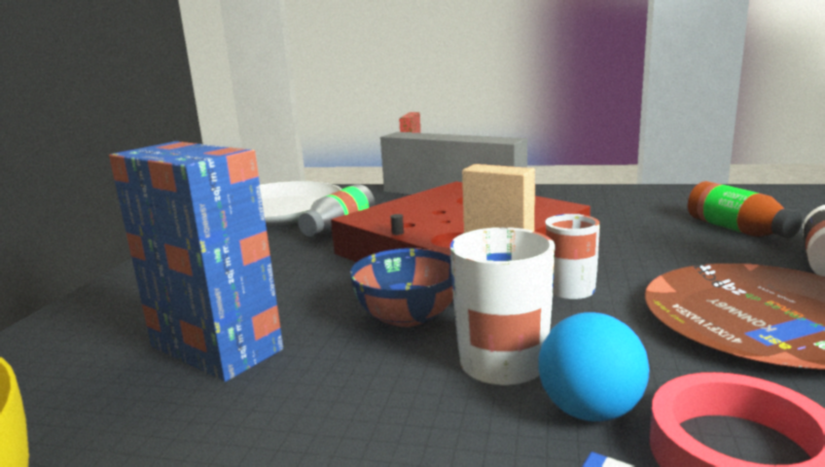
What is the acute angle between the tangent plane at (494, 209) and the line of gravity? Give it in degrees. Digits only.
0
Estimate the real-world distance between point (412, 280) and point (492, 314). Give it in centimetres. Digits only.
16.9
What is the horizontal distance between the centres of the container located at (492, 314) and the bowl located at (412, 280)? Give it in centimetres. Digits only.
10.9
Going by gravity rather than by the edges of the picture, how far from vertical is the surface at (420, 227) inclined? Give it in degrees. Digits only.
90
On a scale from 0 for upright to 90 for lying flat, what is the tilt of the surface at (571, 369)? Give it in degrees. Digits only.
24
